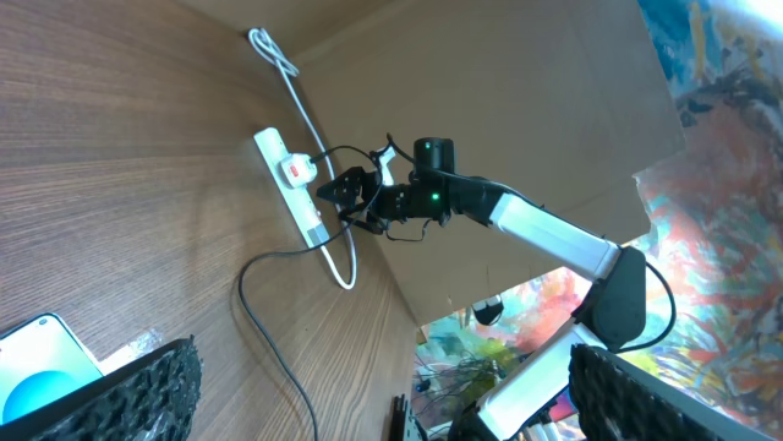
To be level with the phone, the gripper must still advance ninety-four millimetres.
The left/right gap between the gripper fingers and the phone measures one hundred ninety-five millimetres to the left.
